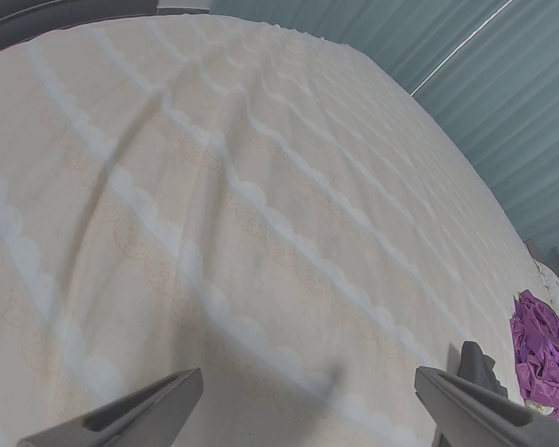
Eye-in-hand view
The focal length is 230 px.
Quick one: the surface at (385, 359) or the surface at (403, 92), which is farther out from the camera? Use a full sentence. Seen from the camera, of the surface at (403, 92) and the surface at (385, 359) the further one is the surface at (403, 92).
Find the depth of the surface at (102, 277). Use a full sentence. The depth of the surface at (102, 277) is 102 mm.
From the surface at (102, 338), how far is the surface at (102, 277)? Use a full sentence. The distance of the surface at (102, 338) from the surface at (102, 277) is about 31 mm.
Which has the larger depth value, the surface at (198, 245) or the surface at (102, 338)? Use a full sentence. Given the surface at (198, 245) and the surface at (102, 338), the farther one from the lens is the surface at (198, 245).
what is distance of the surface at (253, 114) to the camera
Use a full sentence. The surface at (253, 114) is at a depth of 232 mm.
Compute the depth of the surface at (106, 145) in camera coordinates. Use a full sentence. The surface at (106, 145) is at a depth of 142 mm.
